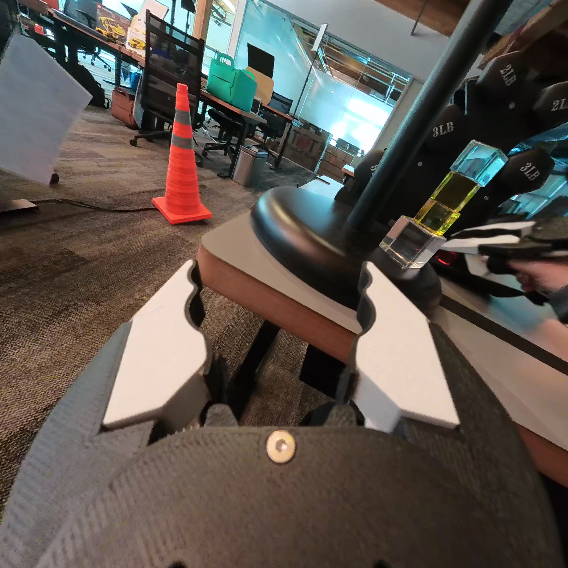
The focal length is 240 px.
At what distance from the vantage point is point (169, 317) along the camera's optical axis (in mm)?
89

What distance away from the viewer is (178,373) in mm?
69

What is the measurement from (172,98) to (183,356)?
287.9 centimetres

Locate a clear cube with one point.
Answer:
(408, 243)

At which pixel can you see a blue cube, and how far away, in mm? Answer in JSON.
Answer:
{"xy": [479, 163], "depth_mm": 196}

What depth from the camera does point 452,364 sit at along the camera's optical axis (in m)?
0.07

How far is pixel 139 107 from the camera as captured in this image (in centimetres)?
254.0

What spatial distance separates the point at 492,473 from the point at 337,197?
17.03 inches

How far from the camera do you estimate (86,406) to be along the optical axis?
0.199 feet

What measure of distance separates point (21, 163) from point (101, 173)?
0.85 meters

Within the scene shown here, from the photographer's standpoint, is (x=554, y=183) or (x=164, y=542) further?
(x=554, y=183)

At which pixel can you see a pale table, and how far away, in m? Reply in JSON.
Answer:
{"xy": [227, 245], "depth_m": 0.204}

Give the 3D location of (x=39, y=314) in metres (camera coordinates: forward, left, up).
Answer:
(0.773, 0.792, -0.099)

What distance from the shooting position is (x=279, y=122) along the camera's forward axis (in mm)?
4062

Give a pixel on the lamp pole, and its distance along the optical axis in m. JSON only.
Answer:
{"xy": [415, 123], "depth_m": 0.224}

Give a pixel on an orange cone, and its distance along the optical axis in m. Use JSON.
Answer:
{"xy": [181, 166], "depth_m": 1.399}

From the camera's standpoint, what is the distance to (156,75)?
2.08 meters

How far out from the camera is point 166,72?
2.05m

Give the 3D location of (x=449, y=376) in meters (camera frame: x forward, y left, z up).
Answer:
(0.069, -0.048, -0.027)

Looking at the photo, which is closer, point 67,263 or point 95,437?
point 95,437

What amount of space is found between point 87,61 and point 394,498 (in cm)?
760.2

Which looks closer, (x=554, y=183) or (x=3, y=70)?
(x=3, y=70)
